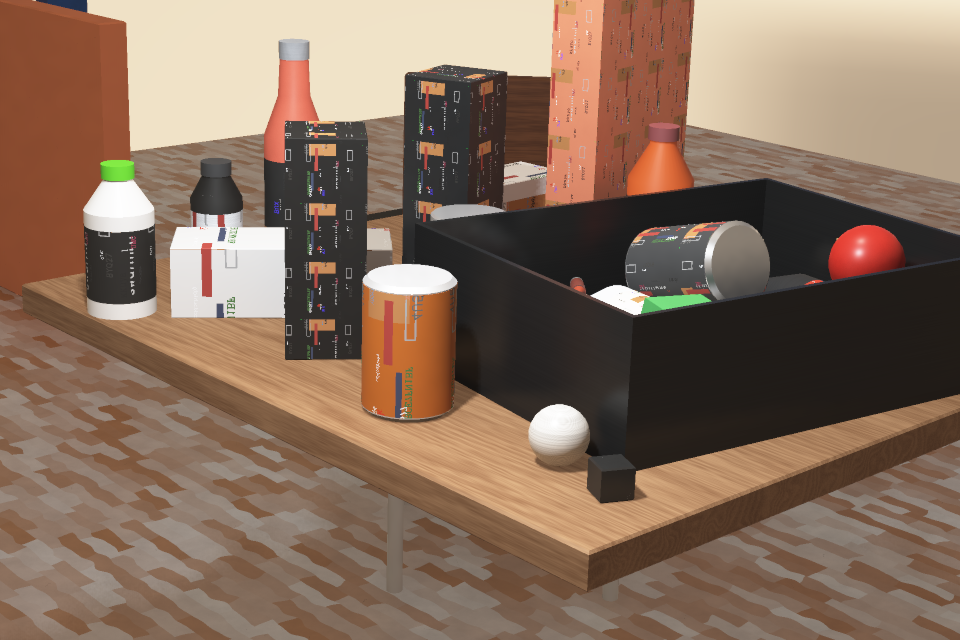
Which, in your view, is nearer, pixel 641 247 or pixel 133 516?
pixel 641 247

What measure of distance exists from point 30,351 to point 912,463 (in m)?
2.102

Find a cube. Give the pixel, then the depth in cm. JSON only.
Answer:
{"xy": [611, 478], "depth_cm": 118.4}

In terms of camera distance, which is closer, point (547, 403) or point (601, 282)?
point (547, 403)

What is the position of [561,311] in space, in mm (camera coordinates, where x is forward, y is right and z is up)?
(1278, 61, 6)

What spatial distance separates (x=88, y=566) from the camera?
3041mm

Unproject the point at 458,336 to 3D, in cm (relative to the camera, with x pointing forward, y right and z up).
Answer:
(140.9, -1.8, -1.4)

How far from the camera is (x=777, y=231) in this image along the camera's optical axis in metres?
1.645

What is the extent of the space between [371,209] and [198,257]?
409.1 cm

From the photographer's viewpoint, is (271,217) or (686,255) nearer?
(686,255)

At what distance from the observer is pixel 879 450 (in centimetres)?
132.5

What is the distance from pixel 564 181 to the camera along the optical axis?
1666 millimetres

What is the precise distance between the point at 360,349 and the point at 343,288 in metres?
0.057

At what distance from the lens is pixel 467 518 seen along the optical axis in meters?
1.201

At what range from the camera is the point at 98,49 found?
13.232 feet

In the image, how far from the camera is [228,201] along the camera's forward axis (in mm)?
1650

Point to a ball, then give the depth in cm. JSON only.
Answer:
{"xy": [559, 435], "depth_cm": 122.6}

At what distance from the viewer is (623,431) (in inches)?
48.56

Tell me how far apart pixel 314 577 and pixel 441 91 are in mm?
1624
